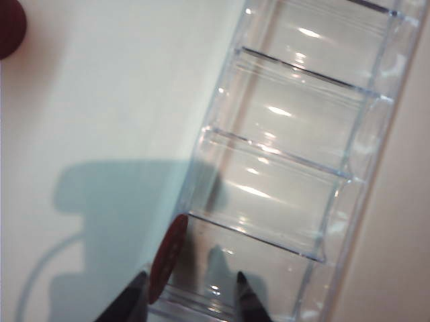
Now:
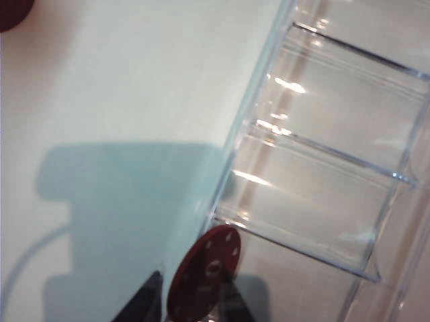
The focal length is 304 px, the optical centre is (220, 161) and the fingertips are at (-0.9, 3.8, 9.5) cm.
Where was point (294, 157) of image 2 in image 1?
[252, 159]
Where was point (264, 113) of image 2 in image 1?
[224, 123]
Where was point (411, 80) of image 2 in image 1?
[348, 91]
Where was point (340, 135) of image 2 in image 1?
[290, 139]
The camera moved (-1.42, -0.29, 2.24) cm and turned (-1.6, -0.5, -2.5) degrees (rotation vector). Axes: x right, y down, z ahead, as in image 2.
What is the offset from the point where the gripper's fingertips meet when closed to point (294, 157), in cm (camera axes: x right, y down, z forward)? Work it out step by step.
Match in image 1: (252, 159)
Lens distortion: small
Without the rotation = (252, 159) rotated by (1.6, 0.5, 2.5) degrees = (255, 152)
Shift in x = 255 - 294 = -39 px
Pixels from centre = 255 - 220 = 35 px
Depth = (focal length * move right - pixels from centre * move ahead) / shift = (304 * (-1.42) - 35 * 2.24) / (-39) = (-431.68 - 78.4) / (-39) = -510.08 / (-39) = 13.1 cm
Right of the camera = (x - centre x) * depth / focal length = (294 - 220) * 13.1 / 304 = 3.2 cm
Down from the camera = (y - centre y) * depth / focal length = (157 - 161) * 13.1 / 304 = -0.2 cm
From the fingertips = (right, down, depth) - fingertips = (3.2, -0.2, 13.1) - (-0.9, 3.8, 9.5) = (4.1, -4.0, 3.6) cm
Would closing now pinch that exact spot? no
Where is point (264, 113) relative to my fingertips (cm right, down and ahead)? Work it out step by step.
Match in image 1: (224, 123)
Lens distortion: small
Without the rotation = (224, 123) rotated by (1.6, 0.5, 2.5) degrees = (229, 115)
Shift in x = 229 - 264 = -35 px
Pixels from centre = 229 - 220 = 9 px
Depth = (focal length * move right - pixels from centre * move ahead) / shift = (304 * (-1.42) - 9 * 2.24) / (-35) = (-431.68 - 20.16) / (-35) = -451.84 / (-35) = 12.9 cm
Right of the camera = (x - centre x) * depth / focal length = (264 - 220) * 12.9 / 304 = 1.9 cm
Down from the camera = (y - centre y) * depth / focal length = (113 - 161) * 12.9 / 304 = -2.0 cm
From the fingertips = (right, down, depth) - fingertips = (1.9, -2.0, 12.9) - (-0.9, 3.8, 9.5) = (2.8, -5.8, 3.4) cm
Would closing now pinch that exact spot? no
